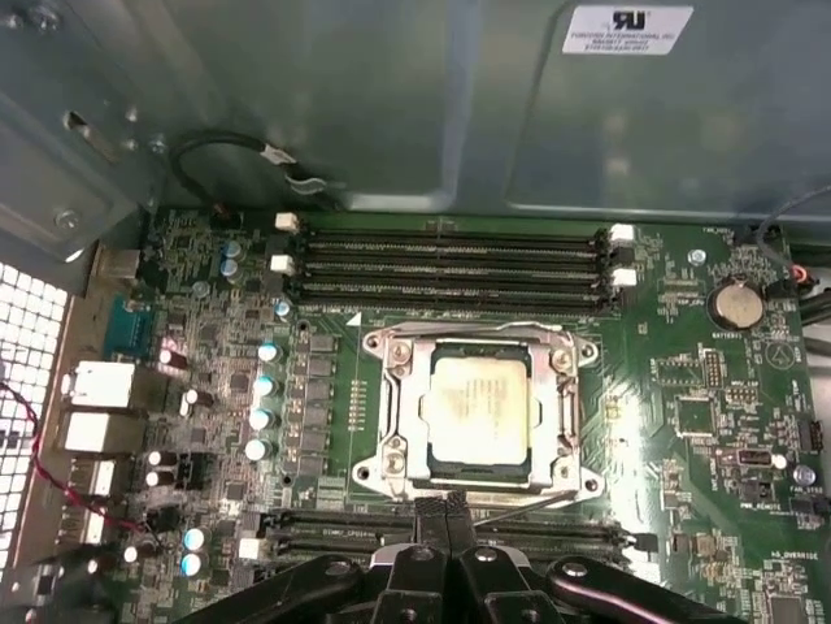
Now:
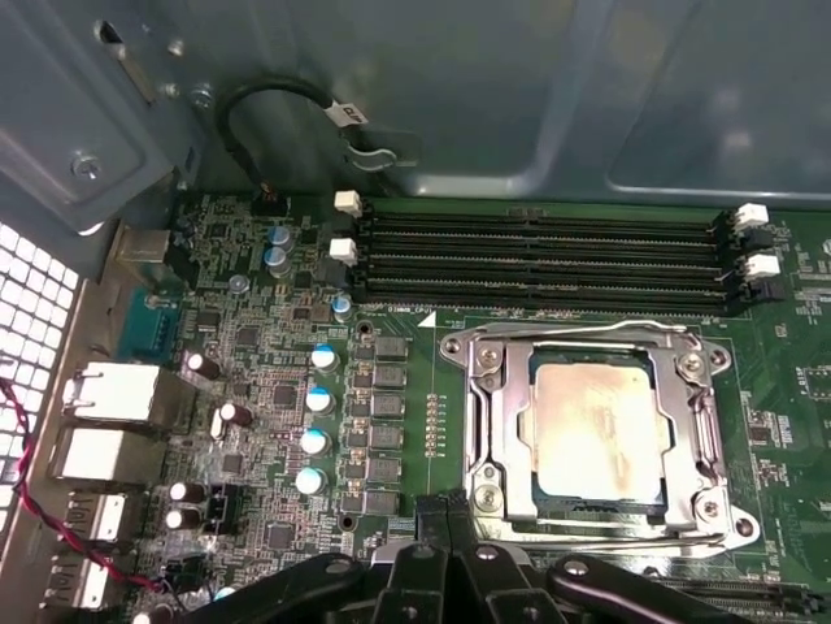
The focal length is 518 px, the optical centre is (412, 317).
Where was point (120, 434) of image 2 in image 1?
[107, 417]
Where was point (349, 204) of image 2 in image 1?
[287, 225]
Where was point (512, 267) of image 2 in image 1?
[424, 275]
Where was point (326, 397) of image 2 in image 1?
[270, 383]
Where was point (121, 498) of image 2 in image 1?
[111, 464]
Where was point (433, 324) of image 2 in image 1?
[358, 323]
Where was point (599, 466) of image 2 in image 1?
[481, 438]
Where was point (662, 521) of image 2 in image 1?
[526, 480]
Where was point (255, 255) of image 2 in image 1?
[214, 264]
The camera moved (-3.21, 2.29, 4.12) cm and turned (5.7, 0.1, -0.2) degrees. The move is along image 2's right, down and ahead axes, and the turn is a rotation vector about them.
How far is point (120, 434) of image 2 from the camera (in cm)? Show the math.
Same point in image 1: (107, 417)
Lens distortion: small
Corrected for the turn = (107, 417) rotated by (-5.7, -0.1, 0.2) degrees = (98, 471)
Parallax in y = 471 - 434 = 37 px
Pixels from centre = 471 - 317 = 154 px
Depth = (focal length × move down - pixels from centre × move ahead) / parallax = (518 × 2.29 - 154 × 4.12) / 37 = (1186.22 - 634.48) / 37 = 551.74 / 37 = 14.9 cm
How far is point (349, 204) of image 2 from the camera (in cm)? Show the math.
Same point in image 1: (287, 225)
Lens distortion: small
Corrected for the turn = (287, 225) rotated by (-5.7, -0.1, 0.2) degrees = (288, 277)
Parallax in y = 277 - 204 = 73 px
Pixels from centre = 277 - 317 = -40 px
Depth = (focal length × move down - pixels from centre × move ahead) / parallax = (518 × 2.29 - (-40) × 4.12) / 73 = (1186.22 - (-164.8)) / 73 = 1351.02 / 73 = 18.5 cm
